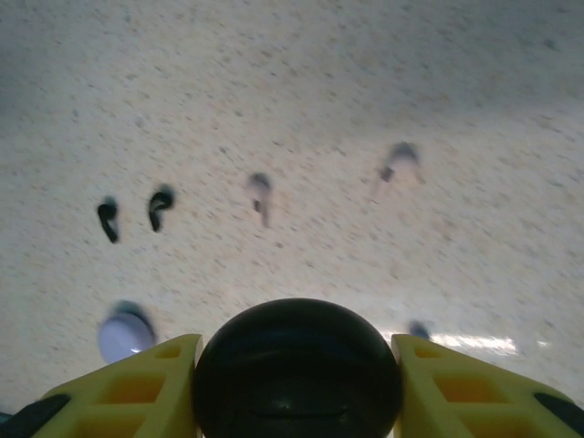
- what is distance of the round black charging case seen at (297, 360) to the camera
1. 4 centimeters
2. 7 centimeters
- 2. 7 centimeters
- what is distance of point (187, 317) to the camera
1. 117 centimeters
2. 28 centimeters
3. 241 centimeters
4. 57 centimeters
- 2. 28 centimeters
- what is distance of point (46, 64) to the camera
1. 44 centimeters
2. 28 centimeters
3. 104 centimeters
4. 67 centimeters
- 2. 28 centimeters
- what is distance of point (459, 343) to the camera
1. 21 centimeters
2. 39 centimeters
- 1. 21 centimeters
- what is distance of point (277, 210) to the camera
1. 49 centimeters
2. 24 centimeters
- 2. 24 centimeters
